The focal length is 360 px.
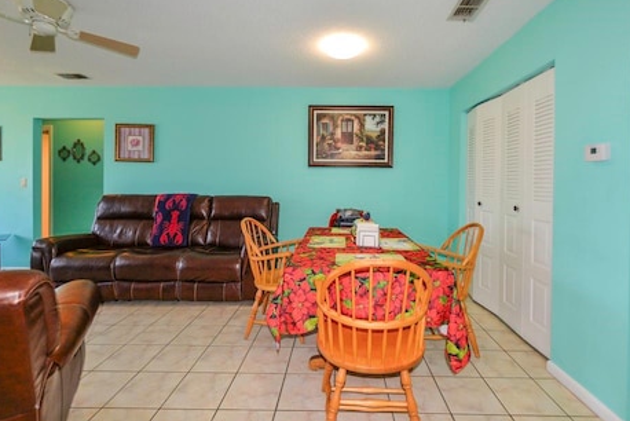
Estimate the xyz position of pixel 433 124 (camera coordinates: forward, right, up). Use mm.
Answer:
(4443, 1496, 1072)

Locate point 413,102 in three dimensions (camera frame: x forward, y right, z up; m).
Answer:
(4.45, 1.24, 1.34)

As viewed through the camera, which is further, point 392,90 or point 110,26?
point 392,90

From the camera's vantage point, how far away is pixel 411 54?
328cm

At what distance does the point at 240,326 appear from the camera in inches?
121

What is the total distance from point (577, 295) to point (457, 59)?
2.37 m

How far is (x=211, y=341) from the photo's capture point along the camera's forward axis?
277cm

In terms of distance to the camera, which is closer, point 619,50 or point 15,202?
point 619,50

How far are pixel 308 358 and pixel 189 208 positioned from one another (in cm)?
243

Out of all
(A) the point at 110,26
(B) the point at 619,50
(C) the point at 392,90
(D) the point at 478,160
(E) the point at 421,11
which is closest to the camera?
(B) the point at 619,50

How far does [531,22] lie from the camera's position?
2528mm

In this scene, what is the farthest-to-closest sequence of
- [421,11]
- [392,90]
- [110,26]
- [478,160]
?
[392,90] > [478,160] > [110,26] > [421,11]

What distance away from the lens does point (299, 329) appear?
185cm

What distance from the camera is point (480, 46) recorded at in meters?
3.05

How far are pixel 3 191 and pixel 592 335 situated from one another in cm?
628

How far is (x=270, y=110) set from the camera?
4.55 metres

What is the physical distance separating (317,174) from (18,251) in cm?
395

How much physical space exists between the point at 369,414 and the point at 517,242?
5.98 feet

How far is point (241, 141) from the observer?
4612mm

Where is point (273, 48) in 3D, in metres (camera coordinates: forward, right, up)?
(3.25, -0.36, 1.44)

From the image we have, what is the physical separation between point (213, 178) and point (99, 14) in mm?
2210

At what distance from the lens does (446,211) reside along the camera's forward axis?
4.44 m
